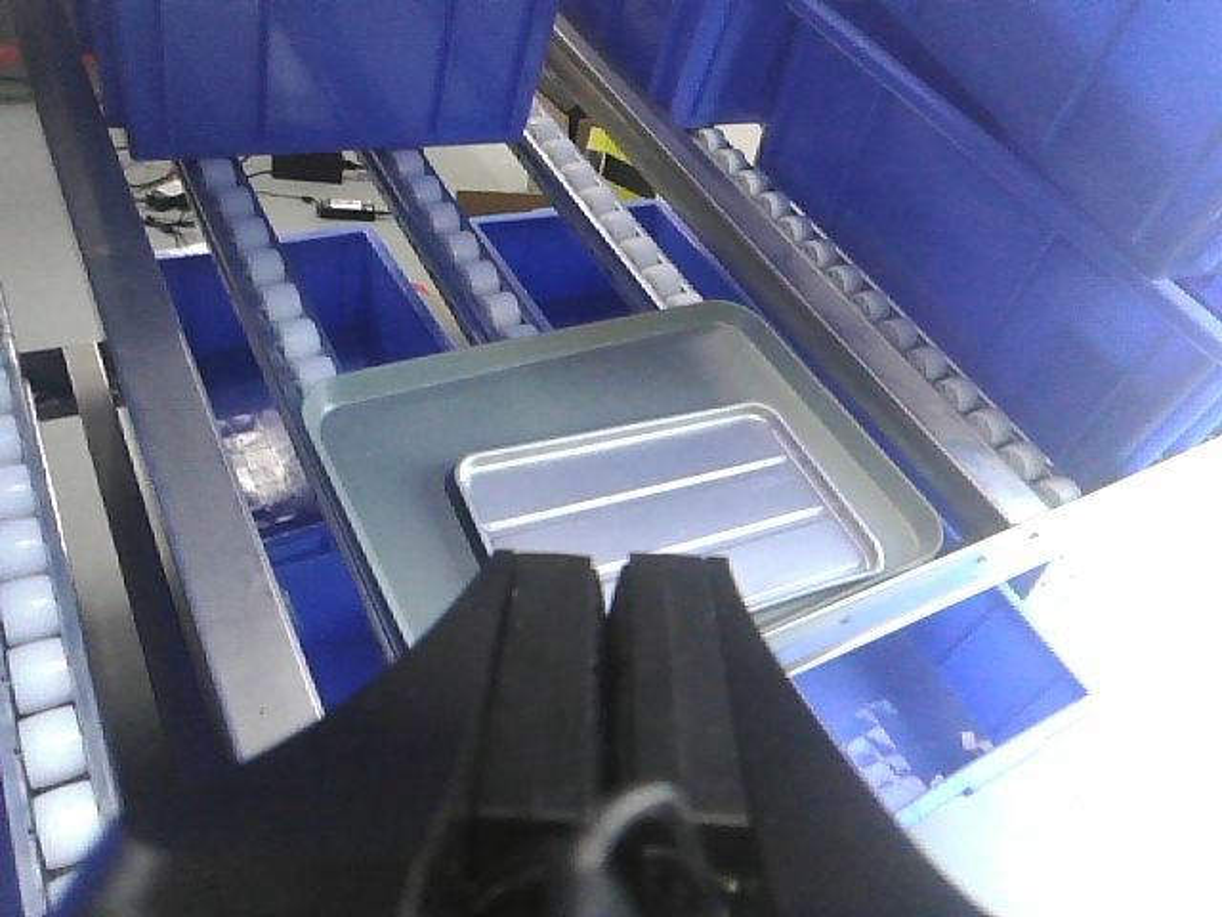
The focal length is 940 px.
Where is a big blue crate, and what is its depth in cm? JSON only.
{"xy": [1100, 354], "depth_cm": 66.1}
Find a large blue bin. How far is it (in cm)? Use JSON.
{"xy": [707, 58], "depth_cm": 83.4}
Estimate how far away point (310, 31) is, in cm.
61.8
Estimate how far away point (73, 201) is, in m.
0.564
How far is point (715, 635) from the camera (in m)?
0.098
